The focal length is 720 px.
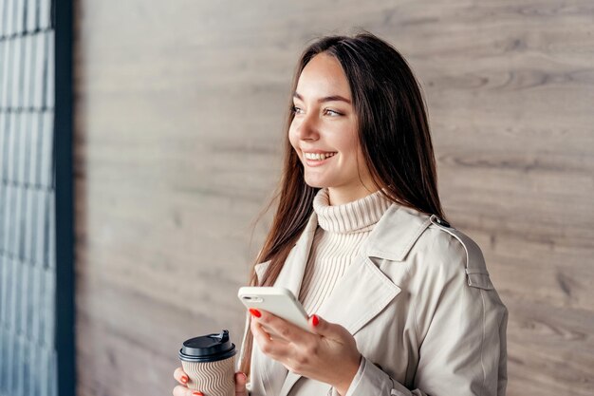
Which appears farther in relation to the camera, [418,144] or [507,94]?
[507,94]

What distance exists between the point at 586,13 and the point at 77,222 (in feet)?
9.22

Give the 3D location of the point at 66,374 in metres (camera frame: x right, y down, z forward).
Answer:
(-1.21, 0.93, 3.78)

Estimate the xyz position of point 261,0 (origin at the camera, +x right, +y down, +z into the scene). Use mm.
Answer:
(-127, -703, 2568)

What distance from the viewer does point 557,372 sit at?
67.7 inches

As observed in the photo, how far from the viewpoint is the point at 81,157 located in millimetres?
3666

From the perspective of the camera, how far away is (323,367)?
3.67 feet

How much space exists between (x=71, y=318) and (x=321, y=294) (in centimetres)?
269

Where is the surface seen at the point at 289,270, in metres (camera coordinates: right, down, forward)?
(-0.01, 0.15, 1.50)

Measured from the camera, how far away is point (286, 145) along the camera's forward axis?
1.56 m

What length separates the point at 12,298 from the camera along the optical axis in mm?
3959

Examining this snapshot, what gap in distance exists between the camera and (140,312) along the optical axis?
3.24m

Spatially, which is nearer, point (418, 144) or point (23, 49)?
point (418, 144)

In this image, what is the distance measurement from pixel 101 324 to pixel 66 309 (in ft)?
0.92

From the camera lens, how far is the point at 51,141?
363 centimetres

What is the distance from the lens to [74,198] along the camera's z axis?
147 inches

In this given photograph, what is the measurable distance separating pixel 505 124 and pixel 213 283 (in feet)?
4.67

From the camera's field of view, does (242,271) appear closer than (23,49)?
Yes

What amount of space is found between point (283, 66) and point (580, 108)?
1.12m

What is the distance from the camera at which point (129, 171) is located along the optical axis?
129 inches

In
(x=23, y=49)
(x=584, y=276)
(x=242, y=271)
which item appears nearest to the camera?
(x=584, y=276)

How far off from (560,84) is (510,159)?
214 mm

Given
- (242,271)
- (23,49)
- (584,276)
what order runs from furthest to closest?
(23,49) > (242,271) > (584,276)
